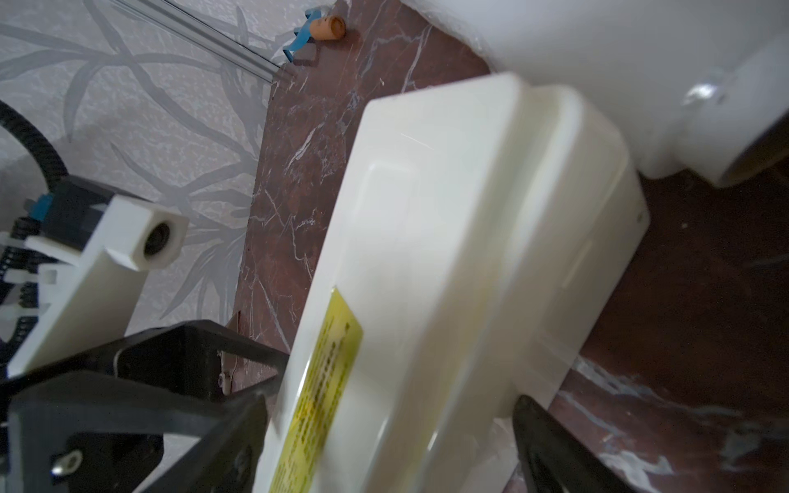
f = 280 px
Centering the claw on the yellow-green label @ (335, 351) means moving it 1.8 centimeters left and 1.3 centimeters up.
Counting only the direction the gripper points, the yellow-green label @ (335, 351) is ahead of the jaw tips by 1.1 centimeters.
